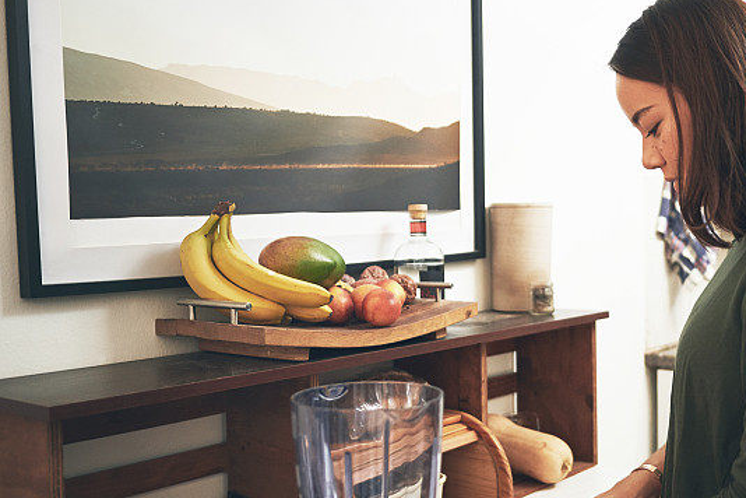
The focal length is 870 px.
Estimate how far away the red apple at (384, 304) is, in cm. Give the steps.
Edge pixels: (362, 306), (402, 306)
Actual size ≈ 6.8 cm
Size in pixels = 402 - 362 = 40 px
Depth = focal length × actual size / size in pixels = 870 × 6.8 / 40 = 147.9 cm
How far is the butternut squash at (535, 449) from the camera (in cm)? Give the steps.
Edge pixels: (487, 425), (573, 459)
Actual size ≈ 21.0 cm
Size in pixels = √((573 - 487)² + (459 - 425)²) = 92 px
Depth = focal length × actual size / size in pixels = 870 × 21.0 / 92 = 198.6 cm
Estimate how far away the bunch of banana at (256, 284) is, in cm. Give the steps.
Edge pixels: (209, 215), (326, 320)
Actual size ≈ 25.3 cm
Size in pixels = √((326 - 209)² + (320 - 215)²) = 157 px
Depth = focal length × actual size / size in pixels = 870 × 25.3 / 157 = 140.2 cm
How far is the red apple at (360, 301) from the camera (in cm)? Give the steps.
Edge pixels: (375, 283), (356, 317)
Actual size ≈ 6.6 cm
Size in pixels = √((375 - 356)² + (317 - 283)²) = 39 px
Depth = focal length × actual size / size in pixels = 870 × 6.6 / 39 = 147.2 cm
